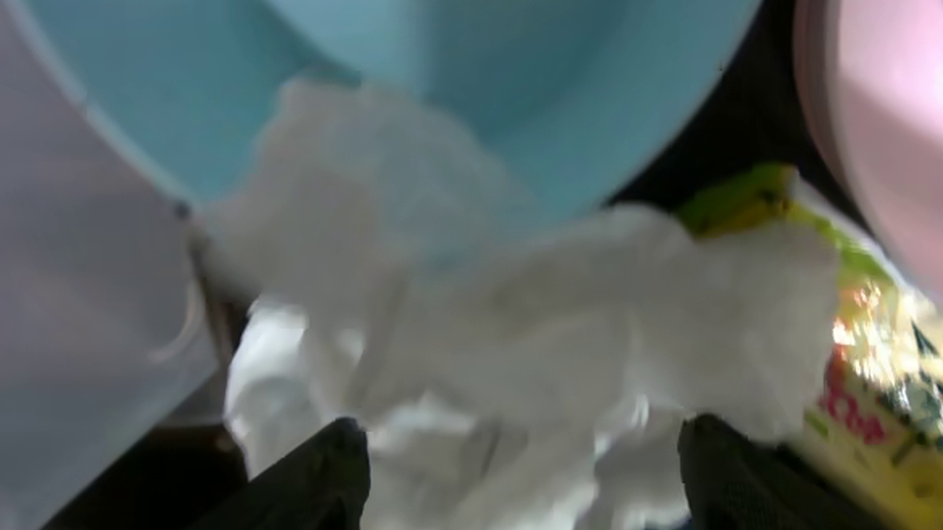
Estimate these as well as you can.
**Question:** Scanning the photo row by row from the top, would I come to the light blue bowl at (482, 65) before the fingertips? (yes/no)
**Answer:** Yes.

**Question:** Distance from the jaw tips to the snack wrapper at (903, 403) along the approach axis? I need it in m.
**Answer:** I'd say 0.029 m.

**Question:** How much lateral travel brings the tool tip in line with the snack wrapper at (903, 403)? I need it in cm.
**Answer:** 9.6 cm to the right to line up with the snack wrapper at (903, 403).

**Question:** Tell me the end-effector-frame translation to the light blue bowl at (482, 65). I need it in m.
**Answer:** In the end effector's own frame, reaching the light blue bowl at (482, 65) takes a move of 0.008 m to the left, 0.059 m up and 0.057 m forward.

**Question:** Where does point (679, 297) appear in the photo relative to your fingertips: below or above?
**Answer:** In the photo, point (679, 297) is above the fingertips.

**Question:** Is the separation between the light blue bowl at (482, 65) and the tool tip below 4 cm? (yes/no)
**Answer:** No.

